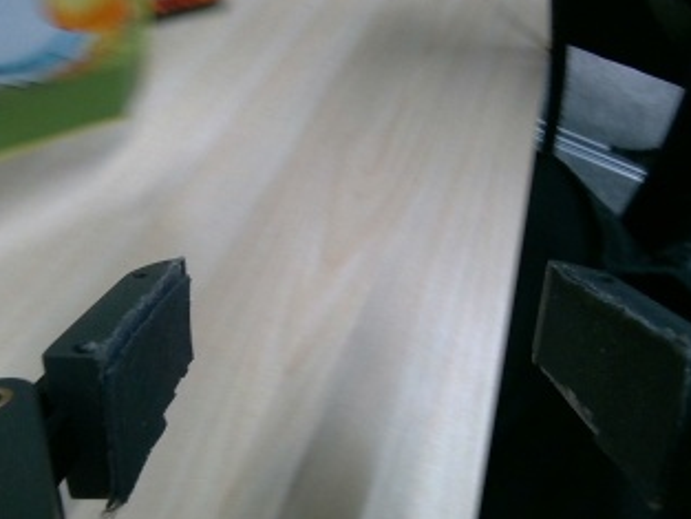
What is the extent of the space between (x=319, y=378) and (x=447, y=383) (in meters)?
0.044

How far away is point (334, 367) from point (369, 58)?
0.172 metres

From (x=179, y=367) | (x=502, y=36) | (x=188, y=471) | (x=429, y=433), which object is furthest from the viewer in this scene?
(x=502, y=36)

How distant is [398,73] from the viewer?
25.1 cm

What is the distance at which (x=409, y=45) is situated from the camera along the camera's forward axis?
0.268 meters

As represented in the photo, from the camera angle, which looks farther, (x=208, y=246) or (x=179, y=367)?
(x=208, y=246)

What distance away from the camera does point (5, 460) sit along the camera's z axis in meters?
0.050

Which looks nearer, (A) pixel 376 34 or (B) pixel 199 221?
(B) pixel 199 221

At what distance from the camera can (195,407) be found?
14.2cm

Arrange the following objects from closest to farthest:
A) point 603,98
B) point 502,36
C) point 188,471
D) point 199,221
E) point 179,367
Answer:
1. point 179,367
2. point 188,471
3. point 199,221
4. point 502,36
5. point 603,98

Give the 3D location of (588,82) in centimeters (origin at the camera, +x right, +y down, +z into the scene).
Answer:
(67.0, -48.9, 134.9)

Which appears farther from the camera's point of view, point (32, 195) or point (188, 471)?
point (32, 195)

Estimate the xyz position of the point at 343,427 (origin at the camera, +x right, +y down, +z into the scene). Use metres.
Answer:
(-0.001, 0.052, 0.149)

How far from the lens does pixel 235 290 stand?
165 mm

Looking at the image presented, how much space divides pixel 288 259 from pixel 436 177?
0.082 metres

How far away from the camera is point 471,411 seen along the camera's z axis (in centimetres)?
16.1

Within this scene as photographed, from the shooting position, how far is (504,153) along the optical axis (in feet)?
0.769

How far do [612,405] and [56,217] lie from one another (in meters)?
0.174

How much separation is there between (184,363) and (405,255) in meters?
0.111

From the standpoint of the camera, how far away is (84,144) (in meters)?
0.184

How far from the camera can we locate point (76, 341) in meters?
0.066

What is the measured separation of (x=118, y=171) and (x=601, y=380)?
17.3 centimetres

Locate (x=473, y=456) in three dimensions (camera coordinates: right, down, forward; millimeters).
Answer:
(40, 62, 153)
